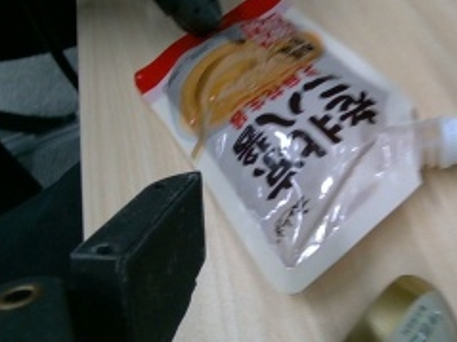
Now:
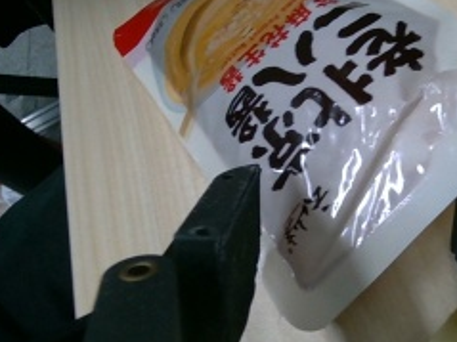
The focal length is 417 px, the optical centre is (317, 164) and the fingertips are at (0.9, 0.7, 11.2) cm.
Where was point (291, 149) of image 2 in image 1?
[283, 171]
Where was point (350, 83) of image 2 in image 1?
[327, 129]
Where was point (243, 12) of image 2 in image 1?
[249, 73]
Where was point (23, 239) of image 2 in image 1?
[12, 247]
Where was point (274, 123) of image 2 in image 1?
[271, 152]
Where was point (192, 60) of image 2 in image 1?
[204, 102]
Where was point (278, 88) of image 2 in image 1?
[274, 128]
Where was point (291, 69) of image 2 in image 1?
[284, 116]
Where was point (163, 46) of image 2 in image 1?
[179, 90]
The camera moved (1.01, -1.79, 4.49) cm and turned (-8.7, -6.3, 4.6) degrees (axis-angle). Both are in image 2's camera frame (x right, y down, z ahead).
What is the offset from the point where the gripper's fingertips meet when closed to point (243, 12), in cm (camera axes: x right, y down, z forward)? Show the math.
In image 1: (249, 73)
Lens distortion: small
With the camera's turn undone = (249, 73) rotated by (8.7, 6.3, -4.6) degrees = (284, 10)
Parallax in x = 284 - 243 = 41 px
Pixels from centre = 284 - 317 = -33 px
Depth = (focal length * move right - pixels from centre * move ahead) / parallax = (417 * 1.01 - (-33) * 4.49) / 41 = (421.17 - (-148.17)) / 41 = 569.34 / 41 = 13.9 cm
Right of the camera = (x - centre x) * depth / focal length = (243 - 317) * 13.9 / 417 = -2.5 cm
Down from the camera = (y - centre y) * depth / focal length = (12 - 164) * 13.9 / 417 = -5.1 cm
From the fingertips = (right, down, depth) - fingertips = (-2.5, -5.1, 13.9) - (0.9, 0.7, 11.2) = (-3.4, -5.8, 2.7) cm
Would the fingertips close on that exact spot? no
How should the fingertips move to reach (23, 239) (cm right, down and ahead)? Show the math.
In image 1: (12, 247)
Lens distortion: small
With the camera's turn undone = (12, 247) rotated by (8.7, 6.3, -4.6) degrees = (87, 199)
Parallax in x = 87 - 23 = 64 px
Pixels from centre = 87 - 317 = -230 px
Depth = (focal length * move right - pixels from centre * move ahead) / parallax = (417 * 1.01 - (-230) * 4.49) / 64 = (421.17 - (-1032.7)) / 64 = 1453.87 / 64 = 22.7 cm
Right of the camera ~ -16.1 cm
Down from the camera ~ 4.2 cm
From the fingertips = (right, down, depth) - fingertips = (-16.1, 4.2, 22.7) - (0.9, 0.7, 11.2) = (-17.0, 3.5, 11.5) cm
Would the fingertips close on that exact spot? no
